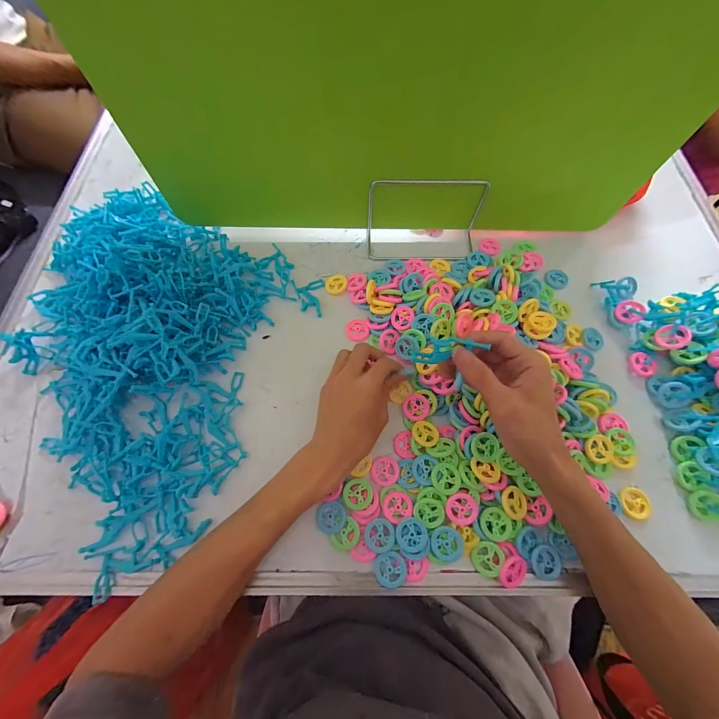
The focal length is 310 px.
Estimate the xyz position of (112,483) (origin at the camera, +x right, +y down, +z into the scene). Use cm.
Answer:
(-25.1, 12.6, 31.1)

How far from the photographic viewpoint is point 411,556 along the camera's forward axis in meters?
0.292

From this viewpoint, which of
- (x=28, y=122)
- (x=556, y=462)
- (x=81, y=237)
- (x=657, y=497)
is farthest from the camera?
(x=28, y=122)

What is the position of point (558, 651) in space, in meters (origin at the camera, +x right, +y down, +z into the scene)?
(0.246, 0.361, 0.378)

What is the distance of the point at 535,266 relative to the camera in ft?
1.372

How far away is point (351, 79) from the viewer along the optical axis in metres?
0.422

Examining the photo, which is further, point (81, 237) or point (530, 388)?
point (81, 237)

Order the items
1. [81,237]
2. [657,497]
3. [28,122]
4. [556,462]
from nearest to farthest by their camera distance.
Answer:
1. [556,462]
2. [657,497]
3. [81,237]
4. [28,122]

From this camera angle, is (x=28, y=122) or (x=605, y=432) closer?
(x=605, y=432)

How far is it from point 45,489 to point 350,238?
18.09 inches

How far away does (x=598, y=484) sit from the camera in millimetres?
317

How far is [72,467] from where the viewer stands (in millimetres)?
316

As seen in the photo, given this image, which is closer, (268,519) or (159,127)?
(268,519)

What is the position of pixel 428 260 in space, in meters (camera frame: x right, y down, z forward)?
(0.097, -0.139, 0.429)

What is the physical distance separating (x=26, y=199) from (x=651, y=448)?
1.209 metres

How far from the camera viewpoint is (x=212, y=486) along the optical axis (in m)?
0.313

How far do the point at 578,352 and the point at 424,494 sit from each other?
0.247 m

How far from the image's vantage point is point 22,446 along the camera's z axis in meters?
0.332

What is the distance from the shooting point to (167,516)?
0.304 m

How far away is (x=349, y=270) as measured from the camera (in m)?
0.427

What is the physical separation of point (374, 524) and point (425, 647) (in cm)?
18.0

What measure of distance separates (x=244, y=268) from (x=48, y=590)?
39.6 cm

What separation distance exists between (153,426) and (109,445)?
0.042 metres
